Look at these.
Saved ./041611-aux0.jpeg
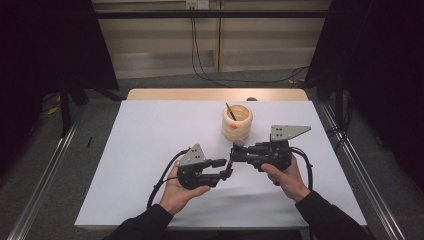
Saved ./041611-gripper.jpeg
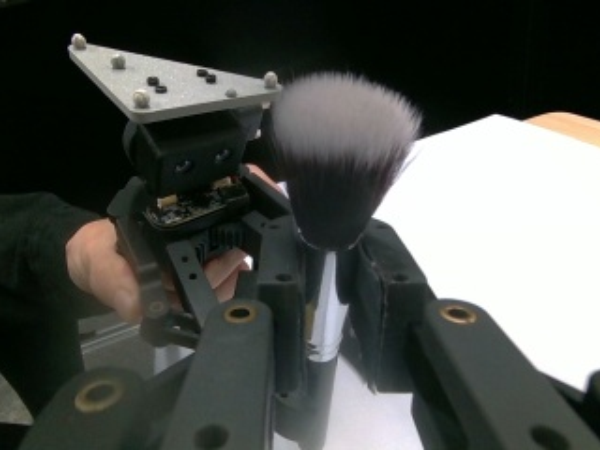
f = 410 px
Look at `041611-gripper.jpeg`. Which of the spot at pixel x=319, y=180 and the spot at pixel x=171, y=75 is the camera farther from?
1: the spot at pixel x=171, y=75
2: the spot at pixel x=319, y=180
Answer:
1: the spot at pixel x=171, y=75
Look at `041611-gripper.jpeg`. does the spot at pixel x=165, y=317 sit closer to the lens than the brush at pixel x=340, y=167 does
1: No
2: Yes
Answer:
1: No
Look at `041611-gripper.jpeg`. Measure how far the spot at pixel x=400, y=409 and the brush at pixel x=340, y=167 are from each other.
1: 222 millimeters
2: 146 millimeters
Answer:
1: 222 millimeters
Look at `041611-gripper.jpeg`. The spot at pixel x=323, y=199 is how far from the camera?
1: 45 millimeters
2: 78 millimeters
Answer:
2: 78 millimeters
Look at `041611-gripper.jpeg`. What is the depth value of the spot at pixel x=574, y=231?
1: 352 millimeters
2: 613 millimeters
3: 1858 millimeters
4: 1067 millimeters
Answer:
1: 352 millimeters
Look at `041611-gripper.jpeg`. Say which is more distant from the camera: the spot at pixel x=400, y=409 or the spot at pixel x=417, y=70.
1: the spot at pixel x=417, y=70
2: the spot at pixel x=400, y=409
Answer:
1: the spot at pixel x=417, y=70
